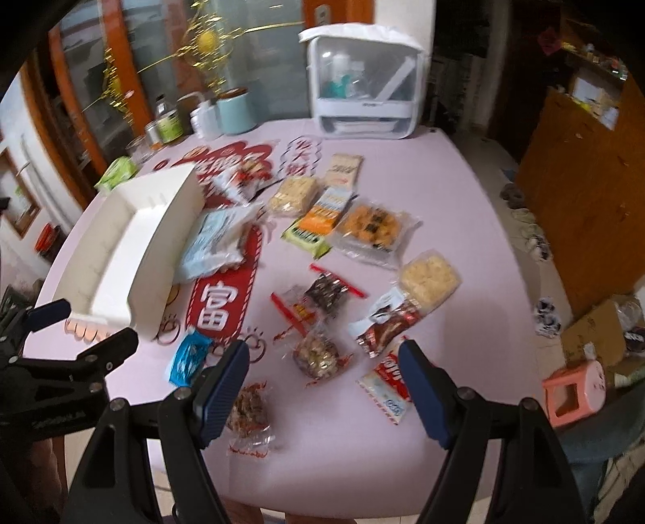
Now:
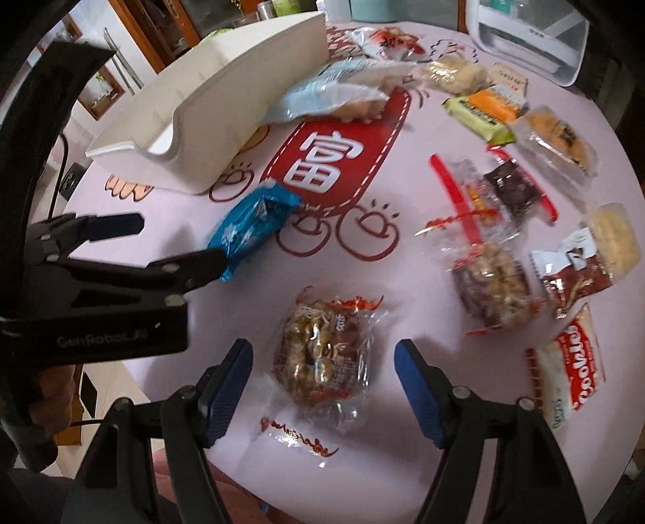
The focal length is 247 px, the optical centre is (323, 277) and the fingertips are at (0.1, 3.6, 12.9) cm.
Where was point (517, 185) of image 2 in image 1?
[328, 289]
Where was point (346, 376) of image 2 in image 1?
[260, 417]
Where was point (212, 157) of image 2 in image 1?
[152, 316]
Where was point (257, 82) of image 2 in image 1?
[163, 256]
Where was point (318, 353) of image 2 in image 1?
[245, 410]
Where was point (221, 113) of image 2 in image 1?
[149, 289]
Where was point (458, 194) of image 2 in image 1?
[290, 313]
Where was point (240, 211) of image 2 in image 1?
[182, 353]
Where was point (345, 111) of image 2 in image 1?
[221, 268]
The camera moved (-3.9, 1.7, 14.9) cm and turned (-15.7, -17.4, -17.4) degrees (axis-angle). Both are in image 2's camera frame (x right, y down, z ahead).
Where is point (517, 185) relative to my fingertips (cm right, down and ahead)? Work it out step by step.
In image 1: (328, 289)
Lens distortion: too large to triangulate
Estimated depth ~ 12.7 cm
Right of the camera ~ 13.9 cm
Down from the camera ~ -6.6 cm
Offset = (right, down, depth) - fingertips = (13.9, -6.6, 12.7) - (0.1, 3.6, 12.9) = (13.8, -10.2, -0.2) cm
Between the fingers? no
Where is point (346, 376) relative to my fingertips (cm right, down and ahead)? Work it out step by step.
In image 1: (260, 417)
Lens distortion: too large to triangulate
Estimated depth ~ 10.9 cm
Right of the camera ~ 1.1 cm
Down from the camera ~ 4.7 cm
Offset = (right, down, depth) - fingertips = (1.1, 4.7, 10.9) - (0.1, 3.6, 12.9) = (1.0, 1.1, -2.0) cm
Between the fingers? yes
